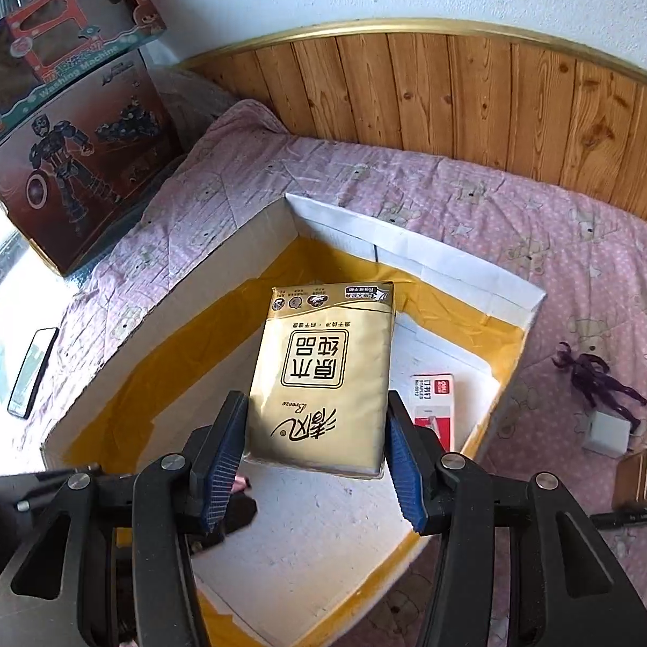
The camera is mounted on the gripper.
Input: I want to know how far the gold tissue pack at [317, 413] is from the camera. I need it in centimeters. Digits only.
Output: 10.7
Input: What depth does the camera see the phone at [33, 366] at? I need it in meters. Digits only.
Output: 0.417
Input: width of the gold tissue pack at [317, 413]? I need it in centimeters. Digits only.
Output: 4.9
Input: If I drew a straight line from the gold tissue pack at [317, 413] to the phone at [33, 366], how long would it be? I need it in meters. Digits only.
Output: 0.579
